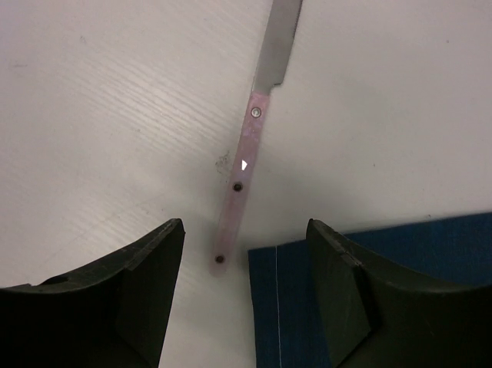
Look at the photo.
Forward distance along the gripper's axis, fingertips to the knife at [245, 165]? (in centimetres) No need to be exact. 5
